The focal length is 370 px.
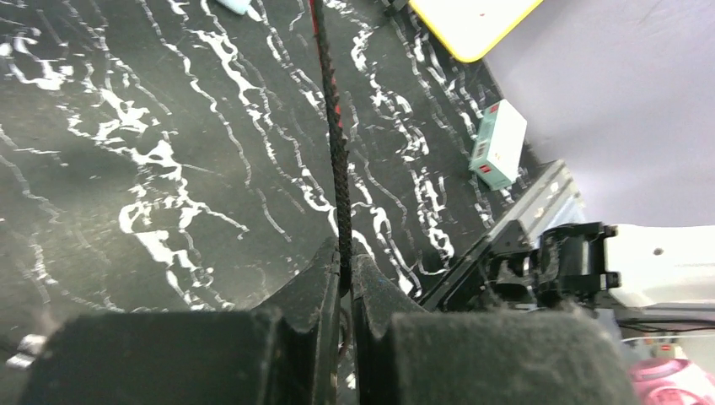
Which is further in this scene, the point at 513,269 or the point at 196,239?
the point at 513,269

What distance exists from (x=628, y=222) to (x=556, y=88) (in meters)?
0.254

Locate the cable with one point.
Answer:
[333, 126]

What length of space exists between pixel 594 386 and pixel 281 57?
37.6 centimetres

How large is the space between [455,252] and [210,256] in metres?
0.280

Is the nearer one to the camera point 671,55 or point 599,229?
point 599,229

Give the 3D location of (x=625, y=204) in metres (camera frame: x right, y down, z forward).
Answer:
(0.446, -0.002, 0.586)

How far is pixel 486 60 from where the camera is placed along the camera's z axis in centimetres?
57.0

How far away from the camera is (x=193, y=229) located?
28.0cm

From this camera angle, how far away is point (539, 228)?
0.546 m

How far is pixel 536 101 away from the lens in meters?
0.594

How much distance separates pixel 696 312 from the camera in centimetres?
54.3

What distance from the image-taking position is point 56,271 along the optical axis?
22.9cm

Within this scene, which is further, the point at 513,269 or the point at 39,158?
the point at 513,269

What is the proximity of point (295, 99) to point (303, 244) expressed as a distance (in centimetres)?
14.2

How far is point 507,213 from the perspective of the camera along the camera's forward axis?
0.511m

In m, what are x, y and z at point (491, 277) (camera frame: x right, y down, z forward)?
(0.168, 0.085, 0.436)

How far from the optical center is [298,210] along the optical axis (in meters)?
0.333
